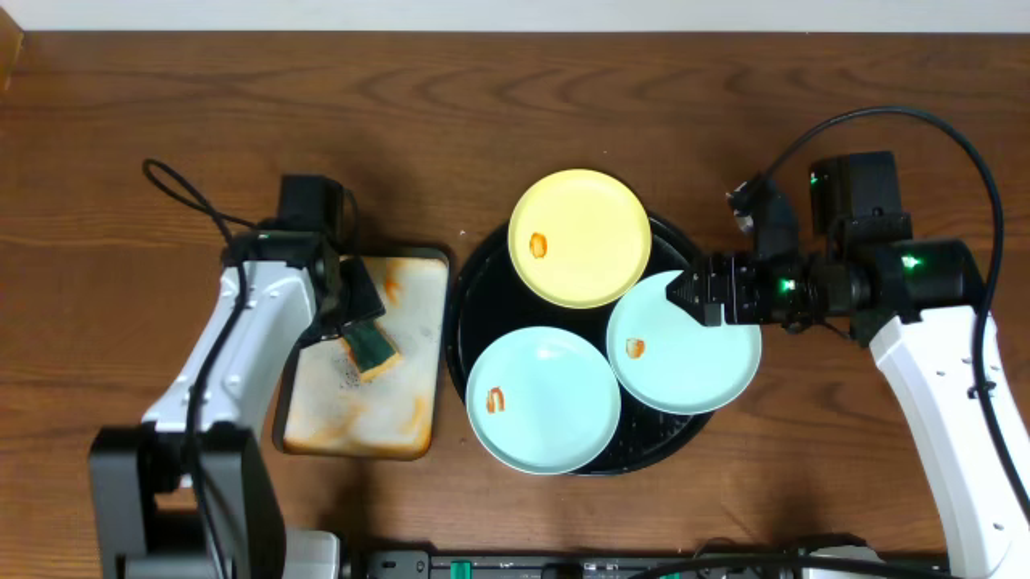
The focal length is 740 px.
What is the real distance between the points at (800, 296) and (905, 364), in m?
0.14
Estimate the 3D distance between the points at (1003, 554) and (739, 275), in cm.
29.2
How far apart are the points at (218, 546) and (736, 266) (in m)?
0.45
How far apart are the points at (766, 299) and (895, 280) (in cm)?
15.5
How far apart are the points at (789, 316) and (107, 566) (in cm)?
53.7
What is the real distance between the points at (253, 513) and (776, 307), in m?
0.44
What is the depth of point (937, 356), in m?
0.46
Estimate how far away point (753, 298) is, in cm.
64.5
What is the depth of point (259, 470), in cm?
45.4
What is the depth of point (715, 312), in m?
0.66
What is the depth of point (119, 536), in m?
0.43
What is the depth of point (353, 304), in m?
0.78
